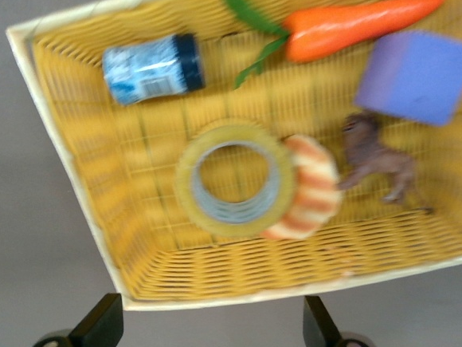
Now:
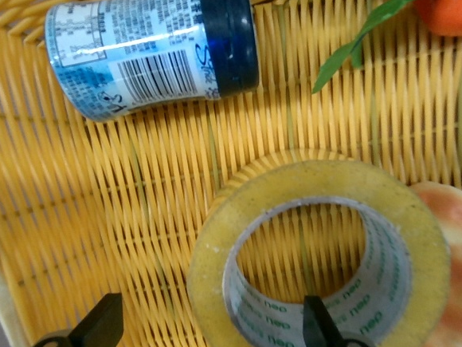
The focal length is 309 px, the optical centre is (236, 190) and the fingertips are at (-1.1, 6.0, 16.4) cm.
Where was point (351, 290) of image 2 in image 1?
[260, 192]
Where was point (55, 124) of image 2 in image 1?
[97, 105]
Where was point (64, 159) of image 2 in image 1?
[103, 124]
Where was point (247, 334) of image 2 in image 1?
[204, 209]
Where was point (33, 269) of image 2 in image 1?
[93, 183]
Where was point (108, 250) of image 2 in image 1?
[127, 175]
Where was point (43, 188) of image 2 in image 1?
[94, 140]
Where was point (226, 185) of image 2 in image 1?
[191, 138]
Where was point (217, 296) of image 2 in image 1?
[188, 190]
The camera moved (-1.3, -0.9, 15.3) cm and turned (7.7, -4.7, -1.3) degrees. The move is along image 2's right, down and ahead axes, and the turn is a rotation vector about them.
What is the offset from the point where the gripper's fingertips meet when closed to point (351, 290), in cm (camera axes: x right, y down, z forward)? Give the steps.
Match in image 1: (260, 192)
Lens distortion: small
Without the rotation = (260, 192) rotated by (-7.7, 4.7, 1.3) degrees = (286, 235)
Disparity in x = 286 − 351 = -65 px
Pixels from centre = 286 − 236 = 50 px
Depth = (focal length × move right − pixels from centre × move ahead) / disparity = (309 × (-1.3) − 50 × 15.3) / (-65) = (-401.7 − 765) / (-65) = -1166.7 / (-65) = 17.9 cm
Right of the camera = (x − centre x) × depth / focal length = (351 − 236) × 17.9 / 309 = 6.7 cm
Down from the camera = (y − centre y) × depth / focal length = (290 − 190) × 17.9 / 309 = 5.8 cm
From the fingertips = (right, down, depth) − fingertips = (6.7, 5.8, 17.9) − (-1.1, 6.0, 16.4) = (7.8, -0.2, 1.5) cm
If I closed now, would that point be between the fingertips? no
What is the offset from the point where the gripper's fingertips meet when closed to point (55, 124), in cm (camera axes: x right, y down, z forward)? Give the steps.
Match in image 1: (97, 105)
Lens distortion: small
Without the rotation = (97, 105) rotated by (-7.7, 4.7, 1.3) degrees = (131, 148)
Disparity in x = 131 − 55 = 76 px
Pixels from centre = 131 − 236 = -105 px
Depth = (focal length × move right − pixels from centre × move ahead) / disparity = (309 × (-1.3) − (-105) × 15.3) / 76 = (-401.7 − (-1606.5)) / 76 = 1204.8 / 76 = 15.9 cm
Right of the camera = (x − centre x) × depth / focal length = (55 − 236) × 15.9 / 309 = -9.3 cm
Down from the camera = (y − centre y) × depth / focal length = (124 − 190) × 15.9 / 309 = -3.4 cm
From the fingertips = (right, down, depth) − fingertips = (-9.3, -3.4, 15.9) − (-1.1, 6.0, 16.4) = (-8.2, -9.4, -0.5) cm
If I closed now, would that point be between the fingertips? no
